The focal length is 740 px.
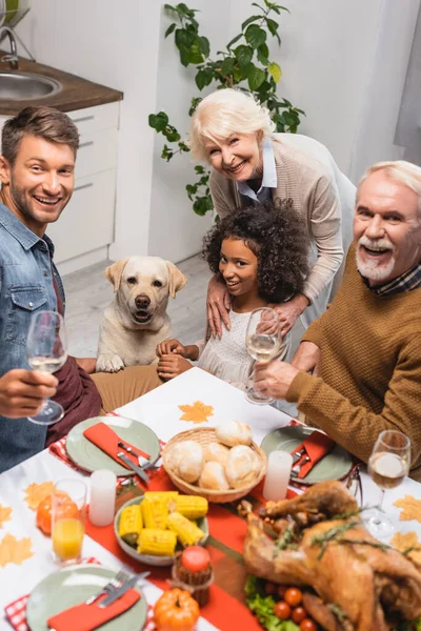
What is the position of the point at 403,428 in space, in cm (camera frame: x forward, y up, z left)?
(171, -26, -45)

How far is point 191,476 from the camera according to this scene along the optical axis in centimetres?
157

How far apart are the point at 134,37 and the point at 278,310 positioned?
207 centimetres

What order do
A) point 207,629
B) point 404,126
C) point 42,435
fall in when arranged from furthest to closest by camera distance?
point 404,126 > point 42,435 > point 207,629

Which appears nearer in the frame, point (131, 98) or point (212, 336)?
point (212, 336)

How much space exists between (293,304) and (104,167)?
201 cm

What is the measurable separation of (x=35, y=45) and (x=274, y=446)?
10.8 feet

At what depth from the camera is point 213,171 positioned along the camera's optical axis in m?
2.79

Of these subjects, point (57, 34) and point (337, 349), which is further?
point (57, 34)

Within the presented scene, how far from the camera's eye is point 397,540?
1551mm

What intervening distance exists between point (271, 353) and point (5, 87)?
2981mm

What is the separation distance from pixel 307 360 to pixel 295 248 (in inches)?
17.3

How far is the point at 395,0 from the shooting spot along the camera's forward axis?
3623 mm

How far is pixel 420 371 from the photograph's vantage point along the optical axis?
1707 millimetres

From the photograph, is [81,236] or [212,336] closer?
[212,336]

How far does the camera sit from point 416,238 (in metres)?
1.82

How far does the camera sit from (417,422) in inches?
67.7

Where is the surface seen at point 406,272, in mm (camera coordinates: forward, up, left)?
(1848, 107, -492)

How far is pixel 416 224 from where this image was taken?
1.81 meters

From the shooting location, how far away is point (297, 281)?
100 inches

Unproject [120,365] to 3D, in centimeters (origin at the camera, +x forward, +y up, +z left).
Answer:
(269, -18, 33)

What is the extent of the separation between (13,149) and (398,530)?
1382 millimetres

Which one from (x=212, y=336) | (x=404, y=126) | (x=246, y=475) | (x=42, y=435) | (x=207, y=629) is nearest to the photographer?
(x=207, y=629)
